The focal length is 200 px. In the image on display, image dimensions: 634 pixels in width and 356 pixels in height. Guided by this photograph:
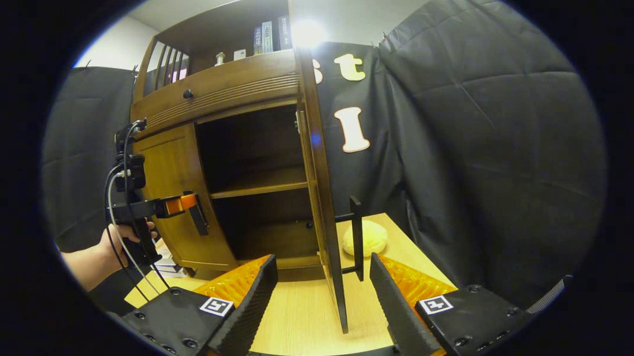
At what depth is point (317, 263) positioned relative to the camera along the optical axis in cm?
56.6

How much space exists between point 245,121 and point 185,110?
399 mm

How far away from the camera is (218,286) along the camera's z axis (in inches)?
3.48

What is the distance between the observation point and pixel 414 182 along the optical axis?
101.4 centimetres

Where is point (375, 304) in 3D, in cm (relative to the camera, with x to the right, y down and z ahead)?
(16.0, 40.0, 40.2)

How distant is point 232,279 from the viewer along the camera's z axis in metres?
0.101

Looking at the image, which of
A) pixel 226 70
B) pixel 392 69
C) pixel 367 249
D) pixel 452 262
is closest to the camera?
pixel 226 70

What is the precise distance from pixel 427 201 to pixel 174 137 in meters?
1.195

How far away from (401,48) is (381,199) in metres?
1.151

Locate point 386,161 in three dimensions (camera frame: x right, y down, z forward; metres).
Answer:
(0.463, -0.126, 1.211)

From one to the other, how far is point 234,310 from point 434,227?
3.714ft

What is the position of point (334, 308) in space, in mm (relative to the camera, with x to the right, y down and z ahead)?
(48, 439, 440)

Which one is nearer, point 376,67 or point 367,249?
point 367,249

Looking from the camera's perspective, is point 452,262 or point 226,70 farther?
point 452,262

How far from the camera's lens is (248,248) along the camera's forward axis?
686 mm

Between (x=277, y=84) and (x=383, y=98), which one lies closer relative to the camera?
(x=277, y=84)

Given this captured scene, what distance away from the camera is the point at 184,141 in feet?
1.401

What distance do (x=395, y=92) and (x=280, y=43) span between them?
867 millimetres

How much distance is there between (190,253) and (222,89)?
620 millimetres

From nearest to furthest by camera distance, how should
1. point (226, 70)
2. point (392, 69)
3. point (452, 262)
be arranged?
point (226, 70) → point (452, 262) → point (392, 69)

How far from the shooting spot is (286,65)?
39.2 centimetres

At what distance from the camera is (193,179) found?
0.456 metres

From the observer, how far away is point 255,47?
19.48 inches
